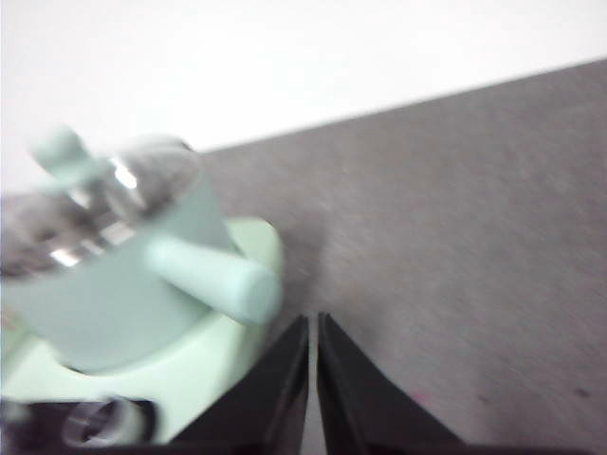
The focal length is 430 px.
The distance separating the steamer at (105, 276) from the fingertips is 17.1 centimeters.
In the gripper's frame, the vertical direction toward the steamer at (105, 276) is down.
